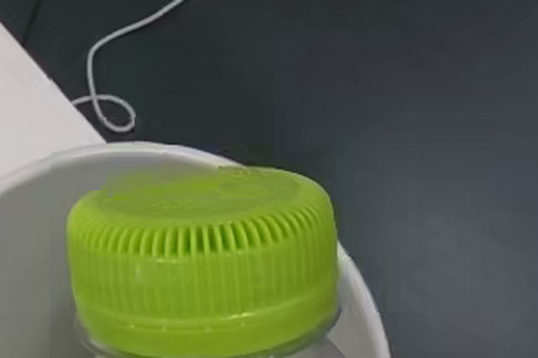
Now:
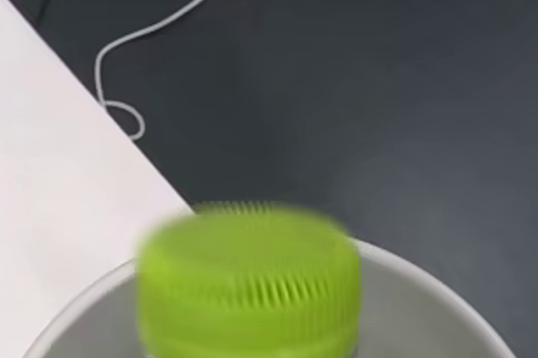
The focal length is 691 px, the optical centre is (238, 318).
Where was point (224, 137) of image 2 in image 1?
[211, 126]
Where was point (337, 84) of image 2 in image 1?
[322, 72]
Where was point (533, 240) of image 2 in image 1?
[517, 220]
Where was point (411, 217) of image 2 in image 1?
[395, 200]
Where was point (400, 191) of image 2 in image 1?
[385, 175]
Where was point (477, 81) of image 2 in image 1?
[461, 65]
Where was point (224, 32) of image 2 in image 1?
[211, 25]
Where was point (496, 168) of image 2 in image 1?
[480, 150]
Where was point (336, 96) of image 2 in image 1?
[321, 84]
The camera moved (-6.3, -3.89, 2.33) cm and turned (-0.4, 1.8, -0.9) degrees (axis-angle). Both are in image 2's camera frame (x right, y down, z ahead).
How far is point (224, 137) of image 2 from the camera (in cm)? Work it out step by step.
Same point in image 1: (211, 126)
Lens distortion: small
Without the rotation = (211, 126) rotated by (0.4, -1.8, 0.9) degrees = (192, 120)
Shift in x = 192 - 224 = -32 px
Pixels from centre = 192 - 238 = -46 px
Depth = (focal length * move right - pixels from centre * move ahead) / shift = (691 * (-6.3) - (-46) * 2.33) / (-32) = (-4353.3 - (-107.18)) / (-32) = -4246.12 / (-32) = 132.7 cm
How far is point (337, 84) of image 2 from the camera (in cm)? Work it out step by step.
Same point in image 1: (322, 72)
Lens distortion: small
Without the rotation = (322, 72) rotated by (0.4, -1.8, 0.9) degrees = (304, 69)
Shift in x = 304 - 337 = -33 px
Pixels from centre = 304 - 238 = 66 px
Depth = (focal length * move right - pixels from centre * move ahead) / shift = (691 * (-6.3) - 66 * 2.33) / (-33) = (-4353.3 - 153.78) / (-33) = -4507.08 / (-33) = 136.6 cm
